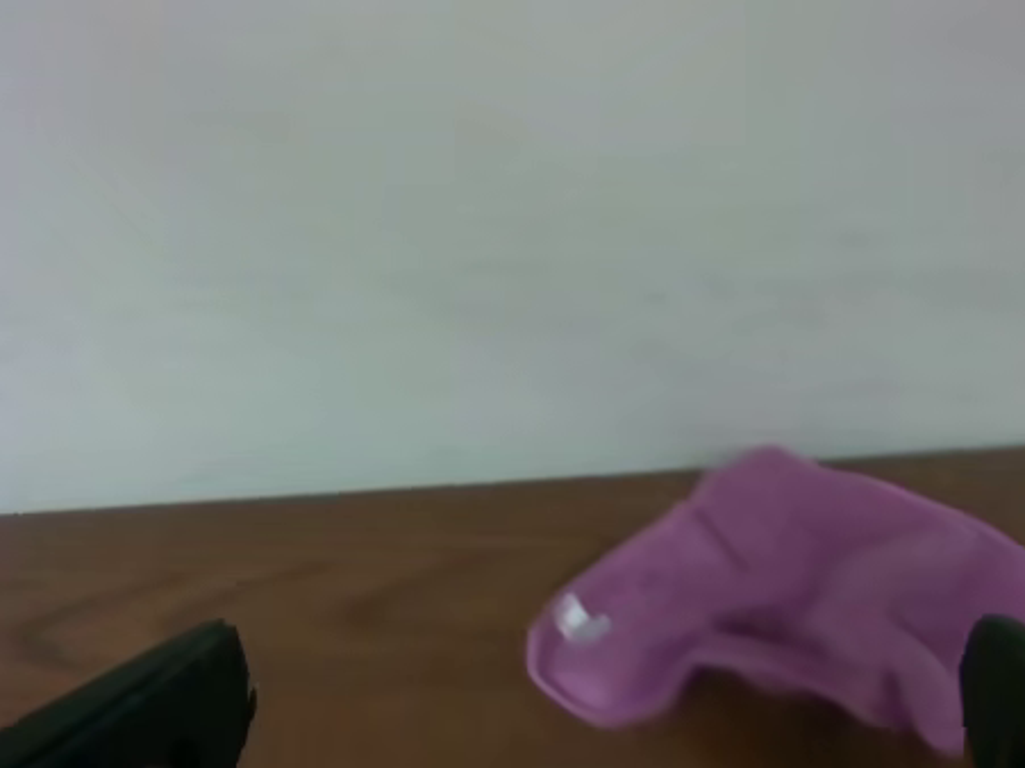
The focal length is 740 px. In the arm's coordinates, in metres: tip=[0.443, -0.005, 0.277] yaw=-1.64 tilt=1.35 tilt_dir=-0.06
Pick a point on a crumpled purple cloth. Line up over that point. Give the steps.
Crumpled purple cloth: pixel (805, 596)
Spot straight below the gripper: below the picture
Gap right in the picture ≈ 0.098 m
Gap up in the picture ≈ 0.205 m
Picture right, in the arm's axes = (cos(yaw), sin(yaw)) = (cos(-1.64), sin(-1.64)) = (-0.069, -0.998)
Picture up, in the arm's axes = (-sin(yaw), cos(yaw)) = (0.998, -0.069)
Move = gap right × picture right + gap up × picture up = 0.098 × (-0.069, -0.998) + 0.205 × (0.998, -0.069) = (0.198, -0.112) m
Target = tip + move = (0.443, -0.005) + (0.198, -0.112) = (0.641, -0.117) m
Length of the move = √(0.198² + (-0.112)²) = 0.227 m
Lined up before moving (within 0.02 m)? 0.227 ≥ 0.02, so no
